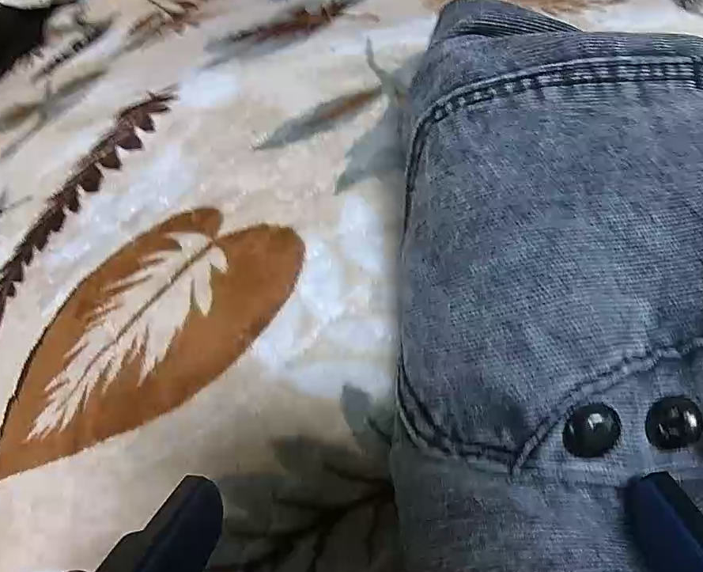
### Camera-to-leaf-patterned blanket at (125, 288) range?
20.3 cm

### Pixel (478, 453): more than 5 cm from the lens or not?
yep

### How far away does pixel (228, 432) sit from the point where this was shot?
14.5 cm

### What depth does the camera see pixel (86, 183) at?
27.8 cm

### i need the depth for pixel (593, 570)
7.8 cm

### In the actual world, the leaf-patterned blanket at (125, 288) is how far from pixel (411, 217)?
13.4 cm

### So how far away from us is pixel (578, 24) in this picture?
27.9 cm

